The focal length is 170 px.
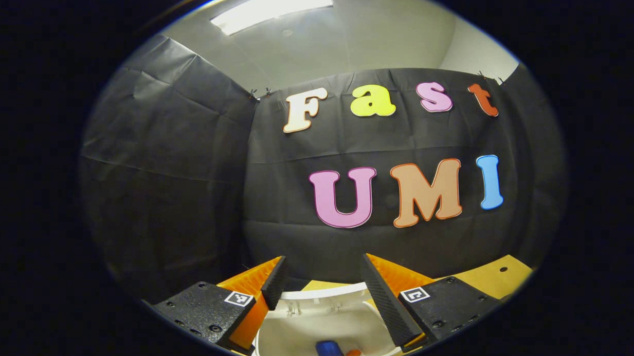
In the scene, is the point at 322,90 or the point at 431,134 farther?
the point at 322,90

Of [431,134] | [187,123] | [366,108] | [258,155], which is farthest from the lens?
[258,155]

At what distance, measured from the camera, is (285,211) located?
2.572ft

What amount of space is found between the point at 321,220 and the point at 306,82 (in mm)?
921

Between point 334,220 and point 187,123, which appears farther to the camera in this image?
point 334,220

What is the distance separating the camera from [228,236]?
658 millimetres

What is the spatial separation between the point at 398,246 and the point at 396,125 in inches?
24.90

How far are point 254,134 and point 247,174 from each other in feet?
0.936

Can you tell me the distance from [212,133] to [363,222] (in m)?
0.827

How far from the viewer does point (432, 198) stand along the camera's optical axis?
56.6cm

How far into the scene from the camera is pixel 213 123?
60.9cm

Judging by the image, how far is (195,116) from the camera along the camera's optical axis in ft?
1.616

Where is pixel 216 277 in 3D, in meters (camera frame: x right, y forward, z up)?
(-0.454, 0.494, -0.506)

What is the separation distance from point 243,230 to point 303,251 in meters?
0.377

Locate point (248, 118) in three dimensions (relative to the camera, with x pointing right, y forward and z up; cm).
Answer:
(-43.1, 89.0, 42.0)

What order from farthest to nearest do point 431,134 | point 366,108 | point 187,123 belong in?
point 366,108 → point 431,134 → point 187,123

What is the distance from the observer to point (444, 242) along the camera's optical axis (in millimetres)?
525

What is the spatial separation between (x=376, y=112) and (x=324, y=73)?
1.457 metres

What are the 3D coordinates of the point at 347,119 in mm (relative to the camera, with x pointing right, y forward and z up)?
(148, 746, 328)

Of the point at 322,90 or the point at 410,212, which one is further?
the point at 322,90

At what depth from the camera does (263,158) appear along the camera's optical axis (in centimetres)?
86.9

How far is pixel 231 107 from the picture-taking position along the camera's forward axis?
0.723 meters

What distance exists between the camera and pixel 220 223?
2.051 feet
